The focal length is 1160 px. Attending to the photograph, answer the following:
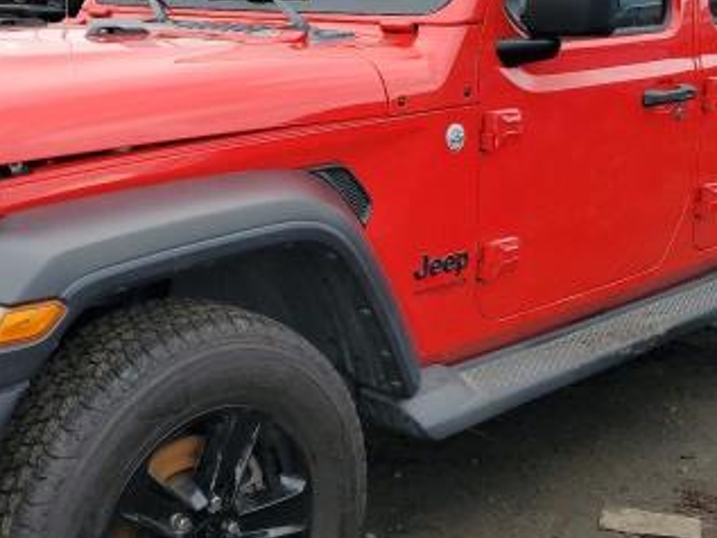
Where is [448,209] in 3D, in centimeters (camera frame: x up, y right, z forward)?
(14, 21, 279)

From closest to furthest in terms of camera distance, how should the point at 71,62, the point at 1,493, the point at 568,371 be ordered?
1. the point at 1,493
2. the point at 71,62
3. the point at 568,371

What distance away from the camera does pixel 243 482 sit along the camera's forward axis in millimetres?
2442

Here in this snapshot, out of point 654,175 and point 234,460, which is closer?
point 234,460

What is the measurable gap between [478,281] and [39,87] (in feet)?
4.06

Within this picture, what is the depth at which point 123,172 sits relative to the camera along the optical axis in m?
2.17

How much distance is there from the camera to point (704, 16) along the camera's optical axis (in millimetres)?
3613

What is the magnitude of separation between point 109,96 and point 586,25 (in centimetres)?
116

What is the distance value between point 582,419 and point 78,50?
228cm

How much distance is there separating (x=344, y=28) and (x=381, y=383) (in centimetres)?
92

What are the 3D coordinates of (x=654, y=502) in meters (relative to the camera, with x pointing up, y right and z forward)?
(-0.68, 0.86, 3.55)

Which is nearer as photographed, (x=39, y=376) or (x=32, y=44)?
(x=39, y=376)

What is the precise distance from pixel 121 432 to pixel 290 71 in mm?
893

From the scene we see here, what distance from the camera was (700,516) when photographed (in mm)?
3482

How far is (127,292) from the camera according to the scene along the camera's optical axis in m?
2.34

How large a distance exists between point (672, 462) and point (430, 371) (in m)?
1.30

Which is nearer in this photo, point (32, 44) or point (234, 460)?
point (234, 460)

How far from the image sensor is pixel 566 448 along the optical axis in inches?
152

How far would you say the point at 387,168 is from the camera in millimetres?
2645

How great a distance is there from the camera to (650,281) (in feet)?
11.8

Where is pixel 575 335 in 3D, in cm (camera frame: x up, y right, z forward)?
(-18, 59, 329)

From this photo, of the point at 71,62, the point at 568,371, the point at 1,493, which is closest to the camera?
the point at 1,493

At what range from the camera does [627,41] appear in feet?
10.8
